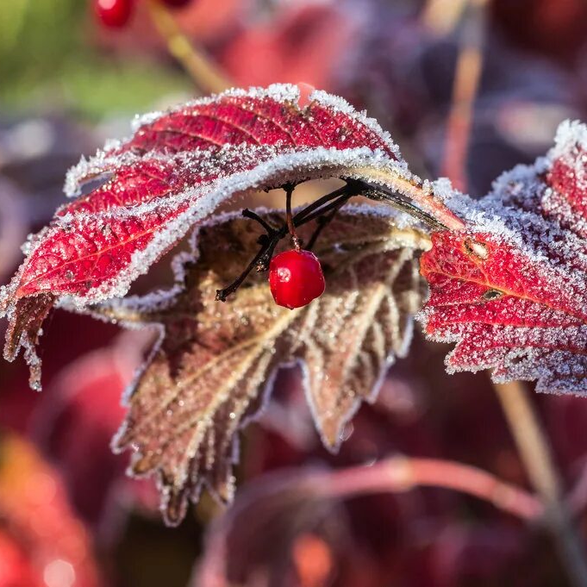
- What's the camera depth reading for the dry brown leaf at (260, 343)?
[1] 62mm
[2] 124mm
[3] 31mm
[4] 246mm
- 4
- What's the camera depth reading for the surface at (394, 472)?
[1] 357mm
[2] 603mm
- 1
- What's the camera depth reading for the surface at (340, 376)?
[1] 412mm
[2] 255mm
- 2
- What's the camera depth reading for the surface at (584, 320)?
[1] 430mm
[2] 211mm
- 2
